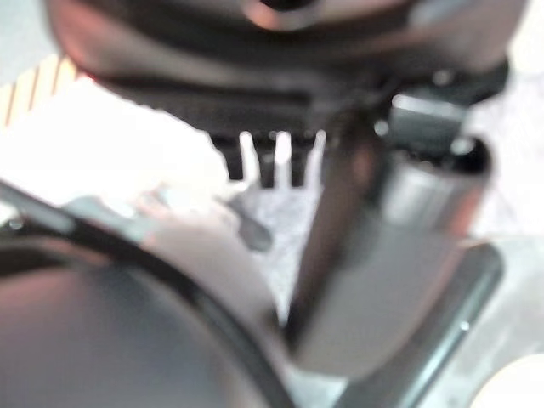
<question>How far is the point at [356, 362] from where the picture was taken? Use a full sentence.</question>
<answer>By my estimate, the point at [356, 362] is 9.9 cm from the camera.</answer>
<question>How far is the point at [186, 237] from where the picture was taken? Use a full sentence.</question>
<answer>By my estimate, the point at [186, 237] is 11.8 cm from the camera.</answer>
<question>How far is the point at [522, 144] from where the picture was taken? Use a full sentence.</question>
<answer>By my estimate, the point at [522, 144] is 62.0 cm from the camera.</answer>
